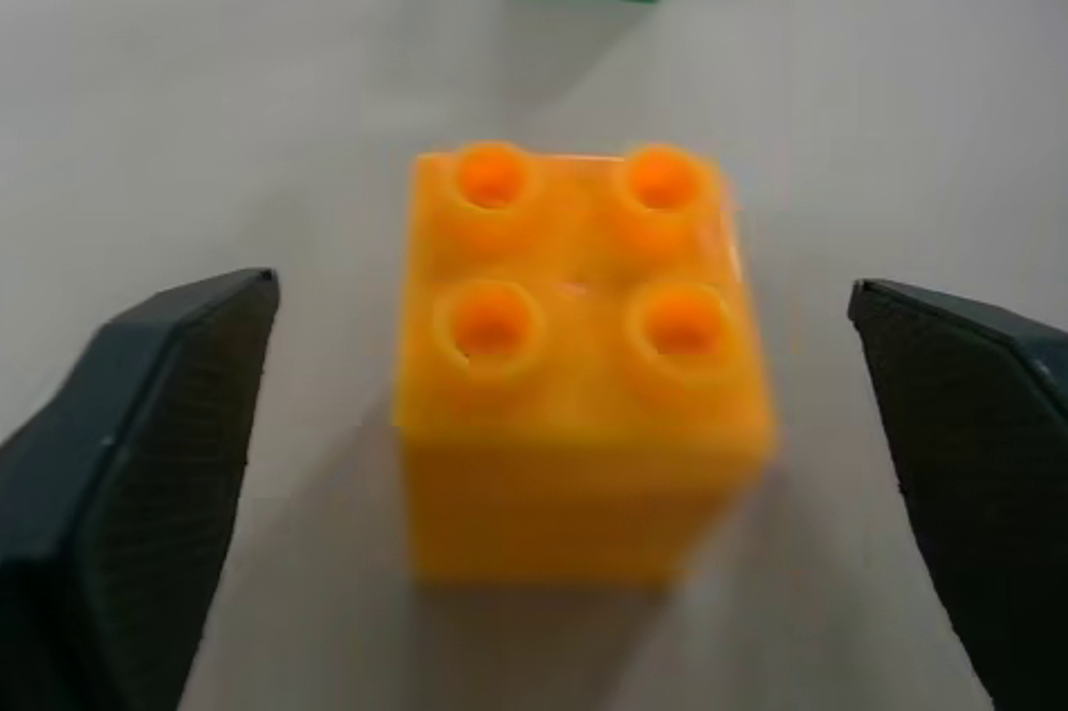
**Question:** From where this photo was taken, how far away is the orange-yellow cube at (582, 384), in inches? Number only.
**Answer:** 3.2

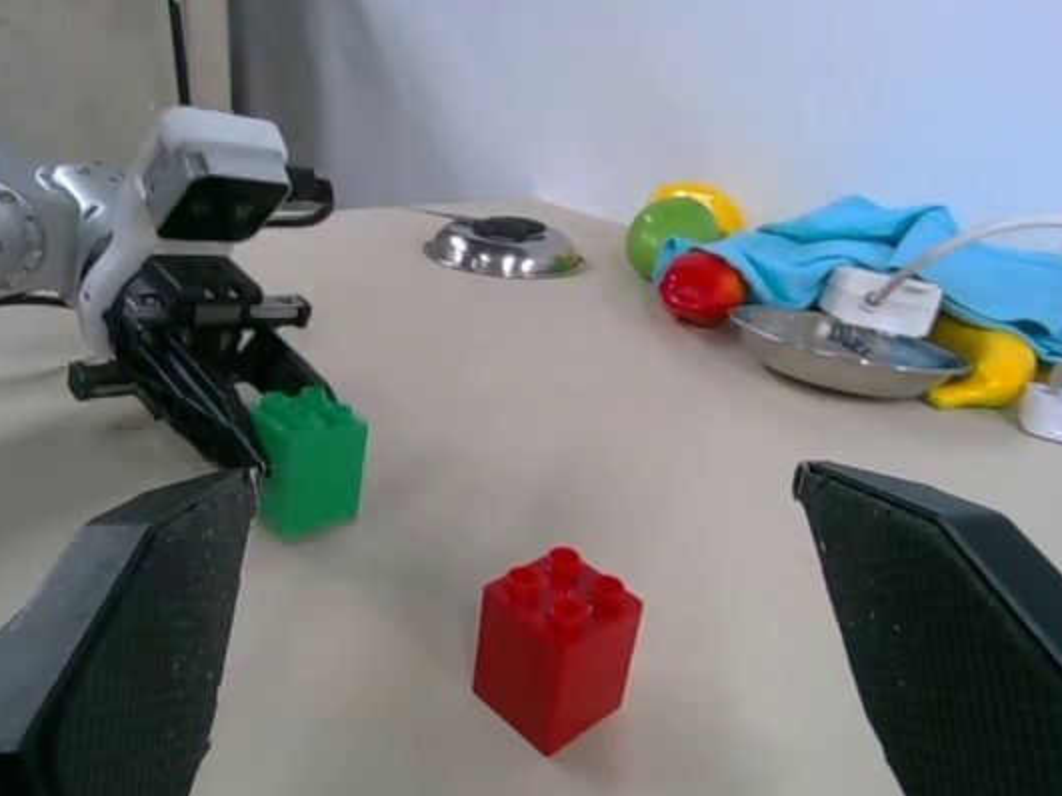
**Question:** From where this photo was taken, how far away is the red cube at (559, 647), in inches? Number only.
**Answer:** 8.1

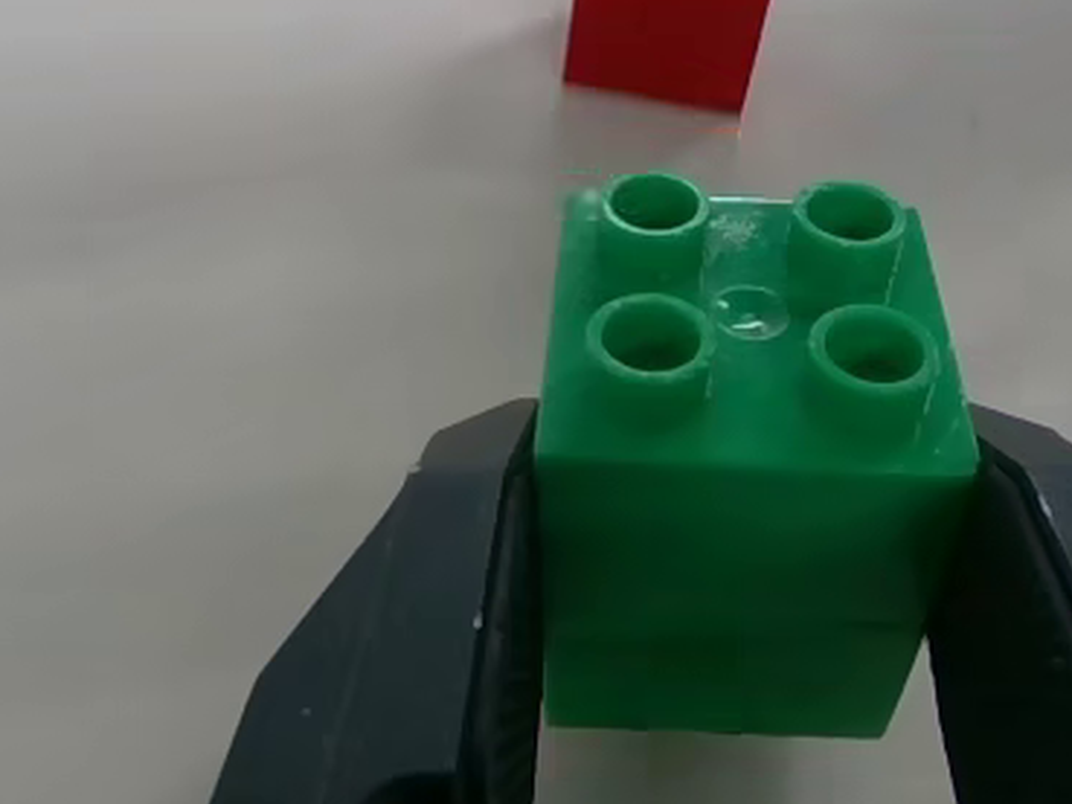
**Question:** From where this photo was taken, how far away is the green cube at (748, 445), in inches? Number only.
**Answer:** 3.2

